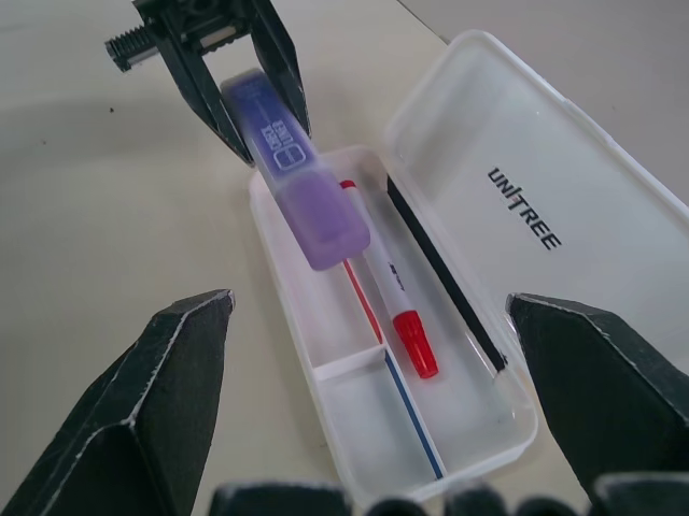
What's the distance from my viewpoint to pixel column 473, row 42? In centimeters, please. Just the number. 23.2
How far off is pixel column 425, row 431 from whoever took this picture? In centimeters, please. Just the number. 18.0
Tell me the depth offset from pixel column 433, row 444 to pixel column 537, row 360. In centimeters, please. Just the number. -8.7
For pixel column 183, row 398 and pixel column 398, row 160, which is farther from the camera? pixel column 398, row 160
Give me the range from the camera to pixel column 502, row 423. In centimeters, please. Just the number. 18.8
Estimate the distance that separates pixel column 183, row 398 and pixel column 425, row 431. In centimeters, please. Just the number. 13.5
